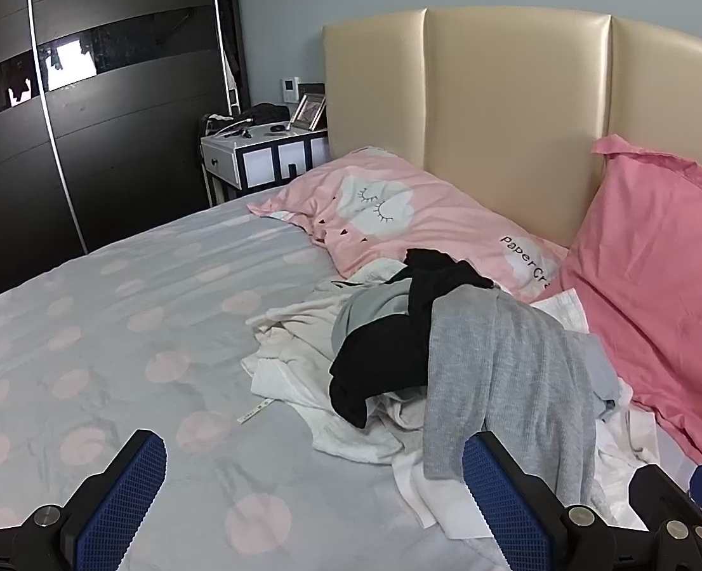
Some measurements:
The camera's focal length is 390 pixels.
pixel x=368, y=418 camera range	44.5 cm
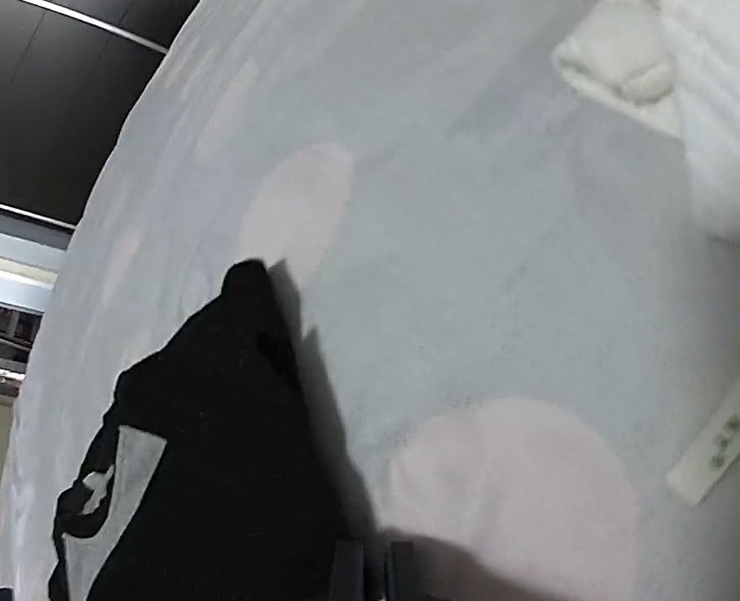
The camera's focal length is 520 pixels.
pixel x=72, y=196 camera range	157.4 cm
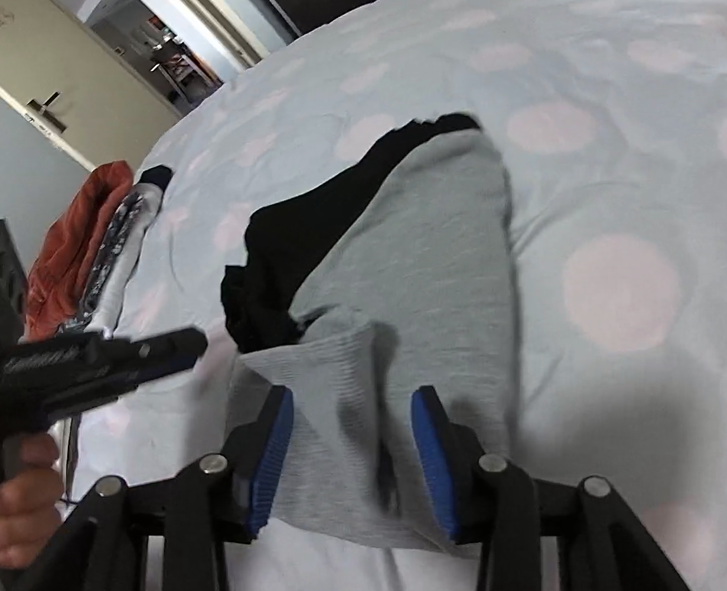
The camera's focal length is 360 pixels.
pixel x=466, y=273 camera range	19.9 cm
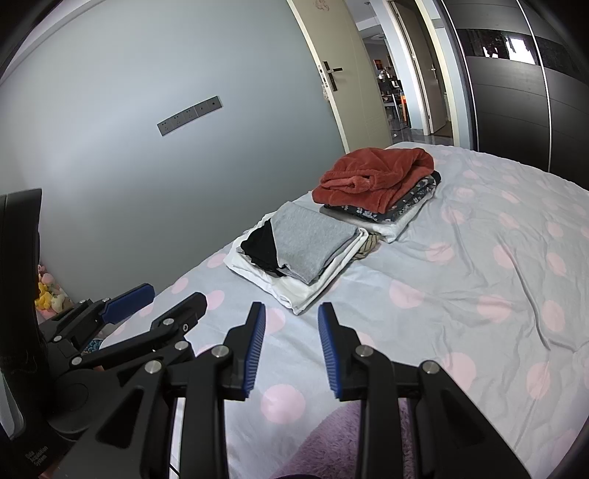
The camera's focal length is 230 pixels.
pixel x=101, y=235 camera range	109.5 cm
